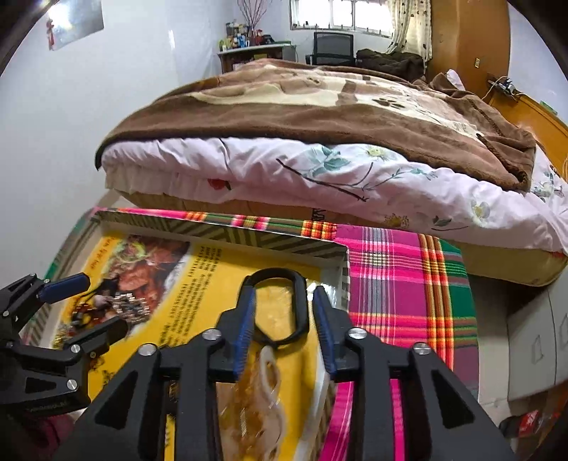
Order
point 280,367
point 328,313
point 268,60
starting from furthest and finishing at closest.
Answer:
1. point 268,60
2. point 280,367
3. point 328,313

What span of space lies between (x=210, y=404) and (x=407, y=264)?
0.201 m

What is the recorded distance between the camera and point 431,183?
13.69 inches

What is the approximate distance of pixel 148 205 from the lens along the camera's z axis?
0.613m

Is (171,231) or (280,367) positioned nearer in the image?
(280,367)

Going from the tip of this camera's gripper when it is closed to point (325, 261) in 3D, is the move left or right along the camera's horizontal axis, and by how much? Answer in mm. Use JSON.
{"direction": "right", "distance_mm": 35}

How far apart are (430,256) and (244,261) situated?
0.191 metres

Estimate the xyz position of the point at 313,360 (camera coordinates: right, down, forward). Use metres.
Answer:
(0.023, 0.090, 0.142)

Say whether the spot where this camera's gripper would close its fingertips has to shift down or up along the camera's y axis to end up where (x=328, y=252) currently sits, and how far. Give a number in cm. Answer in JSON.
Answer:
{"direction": "up", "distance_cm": 2.5}

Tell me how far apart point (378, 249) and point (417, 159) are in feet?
1.152

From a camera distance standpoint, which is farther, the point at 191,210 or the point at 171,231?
the point at 191,210

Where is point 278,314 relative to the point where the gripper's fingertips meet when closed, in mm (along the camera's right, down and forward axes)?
(-4, 24, 37)

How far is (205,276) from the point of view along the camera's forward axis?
0.624 feet

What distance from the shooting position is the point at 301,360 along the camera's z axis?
14.2cm

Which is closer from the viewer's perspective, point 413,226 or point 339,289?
point 339,289

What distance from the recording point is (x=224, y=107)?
0.603 m

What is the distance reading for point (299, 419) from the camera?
0.113m

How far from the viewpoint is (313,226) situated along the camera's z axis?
0.735 ft

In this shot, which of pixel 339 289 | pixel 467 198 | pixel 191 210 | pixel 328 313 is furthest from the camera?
pixel 191 210

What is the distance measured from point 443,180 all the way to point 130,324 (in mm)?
553

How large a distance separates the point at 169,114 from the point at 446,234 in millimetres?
862

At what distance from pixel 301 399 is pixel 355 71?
5.868 ft

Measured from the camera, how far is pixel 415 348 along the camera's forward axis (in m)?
0.064

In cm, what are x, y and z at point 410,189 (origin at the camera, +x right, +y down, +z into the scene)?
(24.2, -9.2, 35.5)

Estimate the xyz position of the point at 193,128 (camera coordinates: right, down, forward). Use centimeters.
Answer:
(-24.3, -30.1, 50.8)

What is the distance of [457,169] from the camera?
15.38 inches

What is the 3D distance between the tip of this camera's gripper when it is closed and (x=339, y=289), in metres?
0.057
